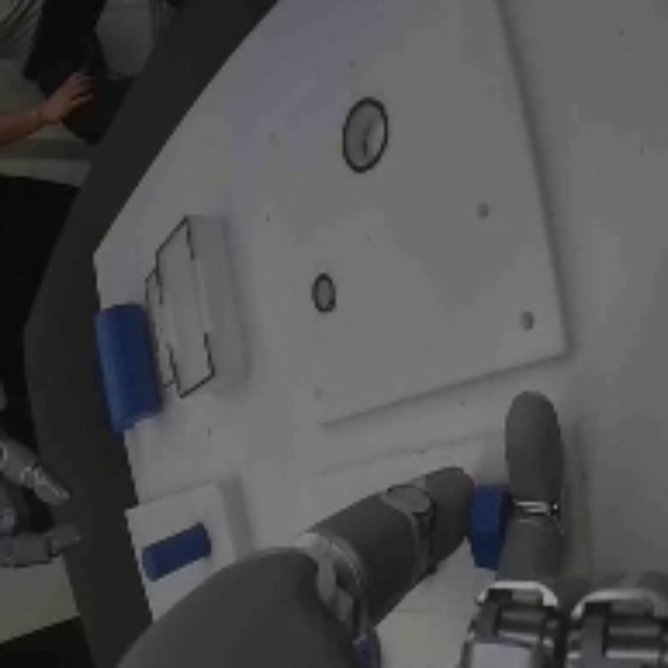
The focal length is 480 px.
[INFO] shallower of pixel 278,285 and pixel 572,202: Pixel 572,202.
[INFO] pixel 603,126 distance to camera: 123 millimetres.
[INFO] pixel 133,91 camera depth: 342 millimetres.
